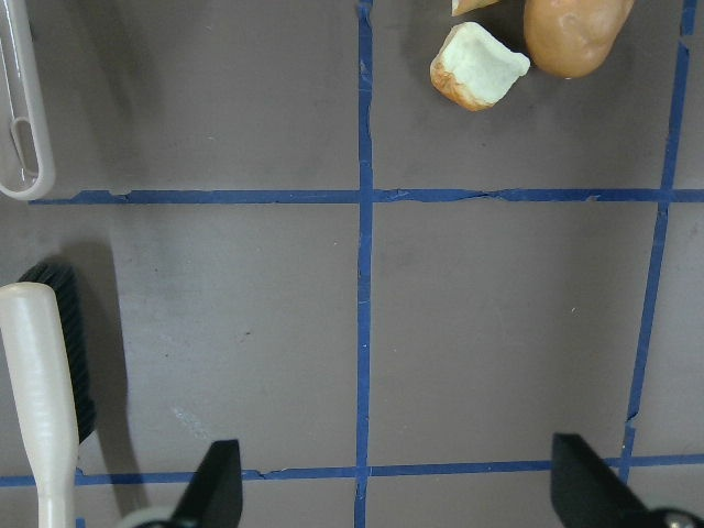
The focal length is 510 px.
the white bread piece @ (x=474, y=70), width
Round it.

0.05 m

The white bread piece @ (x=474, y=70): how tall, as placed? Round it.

0.03 m

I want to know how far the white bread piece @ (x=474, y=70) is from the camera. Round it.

0.35 m

